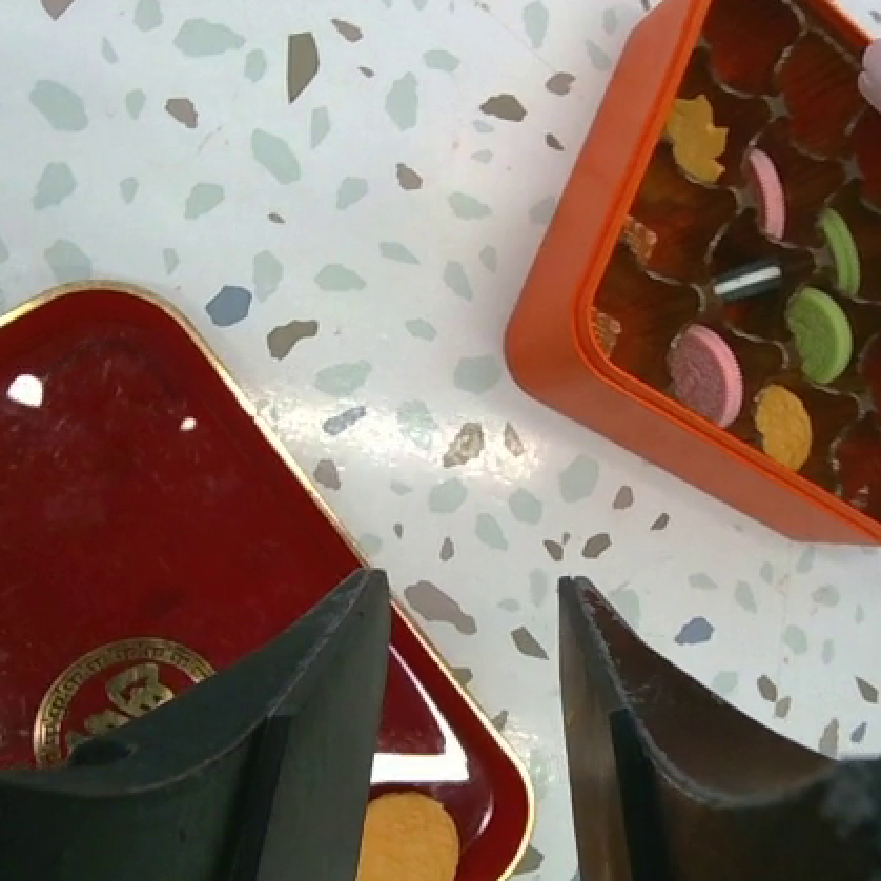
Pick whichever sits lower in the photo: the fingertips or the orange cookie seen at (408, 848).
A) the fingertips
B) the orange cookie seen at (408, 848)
B)
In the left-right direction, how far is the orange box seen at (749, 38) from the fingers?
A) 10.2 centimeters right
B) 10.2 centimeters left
A)
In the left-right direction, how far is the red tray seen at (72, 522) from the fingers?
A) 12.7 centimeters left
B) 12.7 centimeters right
A)
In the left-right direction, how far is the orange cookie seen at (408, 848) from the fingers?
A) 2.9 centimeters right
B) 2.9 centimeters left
B)
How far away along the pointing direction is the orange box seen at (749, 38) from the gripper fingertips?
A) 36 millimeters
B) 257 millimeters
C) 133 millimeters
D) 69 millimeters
B)
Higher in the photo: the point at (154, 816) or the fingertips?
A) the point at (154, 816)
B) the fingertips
B)
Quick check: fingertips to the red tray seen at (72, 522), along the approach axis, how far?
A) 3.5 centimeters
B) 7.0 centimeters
B)
